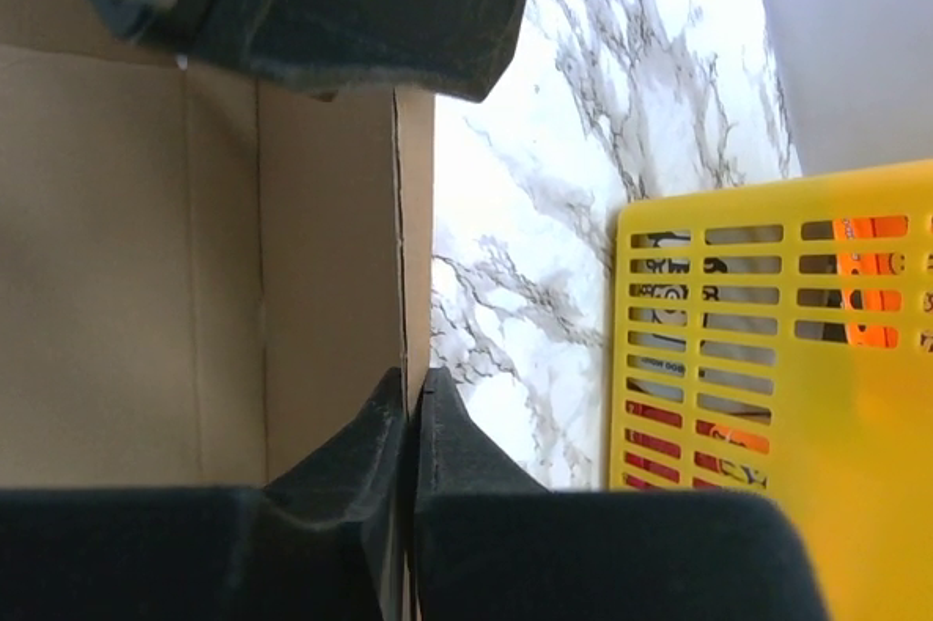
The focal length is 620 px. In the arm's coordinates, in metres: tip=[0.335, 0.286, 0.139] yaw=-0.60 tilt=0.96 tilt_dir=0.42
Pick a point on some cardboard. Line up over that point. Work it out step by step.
Cardboard: at (181, 253)
Spot straight below the gripper: (319, 350)
Gap right in the picture ≈ -0.022 m
Gap up in the picture ≈ 0.031 m
Picture right, in the arm's axes = (cos(yaw), sin(yaw)) = (cos(-0.60), sin(-0.60)) = (0.825, -0.565)
Picture up, in the arm's axes = (-sin(yaw), cos(yaw)) = (0.565, 0.825)
Move = gap right × picture right + gap up × picture up = -0.022 × (0.825, -0.565) + 0.031 × (0.565, 0.825) = (-0.001, 0.038) m
Goal = tip + move = (0.335, 0.286) + (-0.001, 0.038) = (0.334, 0.324) m
Length of the move = √((-0.001)² + 0.038²) = 0.038 m
Lined up before the move (within 0.02 m)? 0.038 ≥ 0.02, so no
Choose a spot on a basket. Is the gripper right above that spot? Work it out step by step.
Basket: at (779, 305)
Spot straight below the gripper: (319, 350)
Gap right in the picture ≈ 0.213 m
Gap up in the picture ≈ 0.002 m
Picture right, in the arm's axes = (cos(yaw), sin(yaw)) = (cos(-0.60), sin(-0.60)) = (0.825, -0.565)
Picture up, in the arm's axes = (-sin(yaw), cos(yaw)) = (0.565, 0.825)
Move = gap right × picture right + gap up × picture up = 0.213 × (0.825, -0.565) + 0.002 × (0.565, 0.825) = (0.177, -0.119) m
Goal = tip + move = (0.335, 0.286) + (0.177, -0.119) = (0.512, 0.167) m
Length of the move = √(0.177² + (-0.119)²) = 0.213 m
Lined up (within 0.02 m)? 0.213 ≥ 0.02, so no
